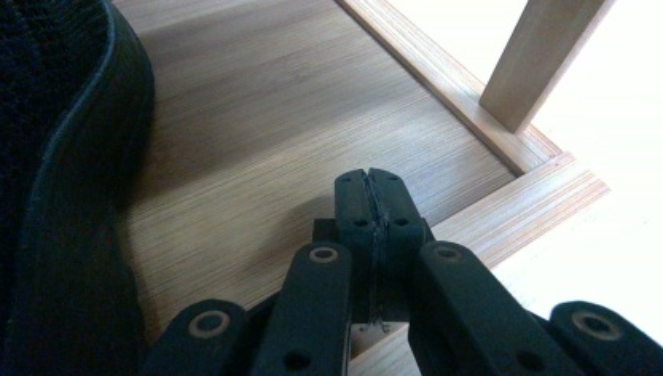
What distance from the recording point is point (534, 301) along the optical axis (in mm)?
99

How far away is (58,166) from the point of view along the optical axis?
0.083 metres

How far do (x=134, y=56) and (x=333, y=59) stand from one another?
8.2cm

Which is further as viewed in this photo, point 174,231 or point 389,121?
point 389,121

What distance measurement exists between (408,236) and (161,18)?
17.2cm

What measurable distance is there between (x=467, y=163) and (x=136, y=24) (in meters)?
0.169

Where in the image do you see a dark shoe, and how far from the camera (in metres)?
(59, 196), 0.081 metres

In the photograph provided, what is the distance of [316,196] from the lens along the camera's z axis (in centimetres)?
11.9

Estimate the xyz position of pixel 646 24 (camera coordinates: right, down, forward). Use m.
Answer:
(0.174, -0.090, 0.191)

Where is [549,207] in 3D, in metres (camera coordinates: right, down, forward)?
(0.072, 0.007, 0.113)

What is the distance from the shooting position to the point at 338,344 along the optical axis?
0.049 metres

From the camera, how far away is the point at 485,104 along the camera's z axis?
0.441ft

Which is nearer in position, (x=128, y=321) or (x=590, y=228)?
(x=128, y=321)

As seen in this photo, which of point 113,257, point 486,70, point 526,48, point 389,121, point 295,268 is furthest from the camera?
point 486,70

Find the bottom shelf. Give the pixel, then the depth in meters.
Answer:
(258, 110), 0.141 meters

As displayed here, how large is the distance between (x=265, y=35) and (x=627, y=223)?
167 mm

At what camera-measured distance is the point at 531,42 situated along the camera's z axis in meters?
0.107

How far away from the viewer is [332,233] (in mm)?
84

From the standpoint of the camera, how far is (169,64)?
156mm
